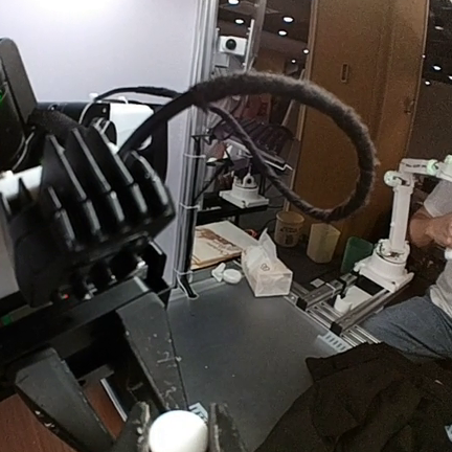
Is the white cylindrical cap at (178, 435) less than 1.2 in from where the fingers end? Yes.
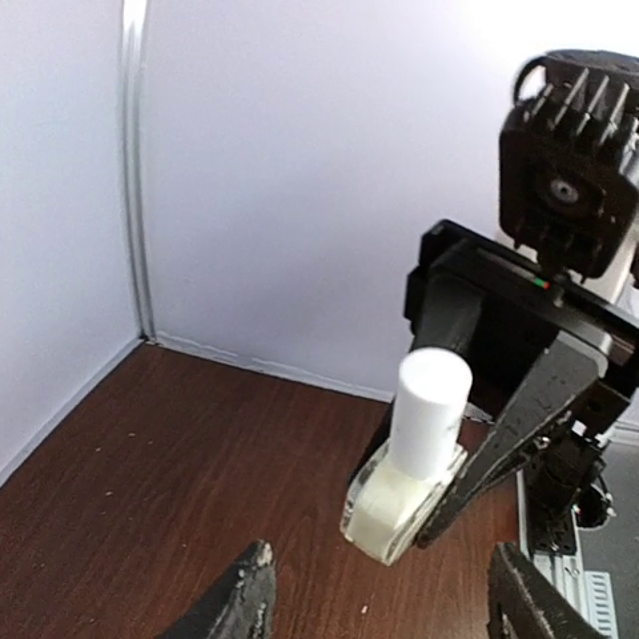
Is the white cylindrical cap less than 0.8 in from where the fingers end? No.
